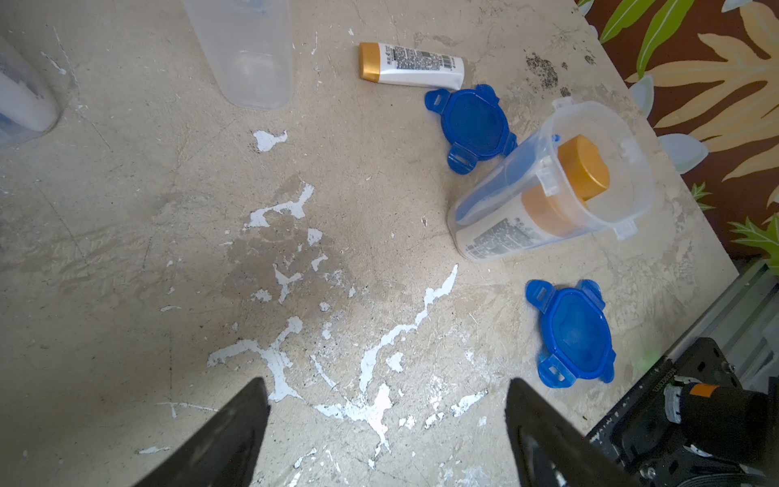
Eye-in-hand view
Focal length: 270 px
- Give the along-axis distance from the fingertip plane to the small toothpaste tube. Roughly is fine. Say it as you would aloud.
- twenty-eight centimetres
- How far to the side of the end effector does the blue lid @ (474,124) lie? Roughly is fine. Say it as you would aloud.
- ten centimetres to the right
- Where do I need to move, side to side and up and down, to be pointing at the small toothpaste tube? Roughly is fine. Say it as you would aloud.
- one centimetre to the right, eleven centimetres up
